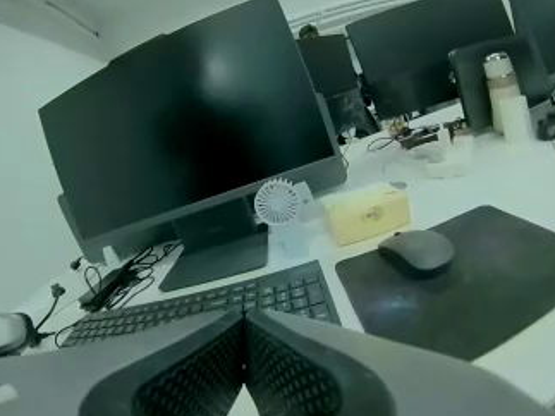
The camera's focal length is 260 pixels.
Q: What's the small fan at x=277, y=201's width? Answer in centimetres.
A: Somewhere near 6.9 centimetres.
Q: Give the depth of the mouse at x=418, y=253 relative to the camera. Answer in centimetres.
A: Roughly 26.6 centimetres from the viewpoint.
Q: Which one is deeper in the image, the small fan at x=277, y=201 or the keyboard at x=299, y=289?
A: Looks like the small fan.
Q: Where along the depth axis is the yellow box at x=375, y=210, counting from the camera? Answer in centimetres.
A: About 35.8 centimetres from the camera.
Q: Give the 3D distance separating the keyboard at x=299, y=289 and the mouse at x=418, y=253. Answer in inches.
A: The distance is about 5.8 inches.
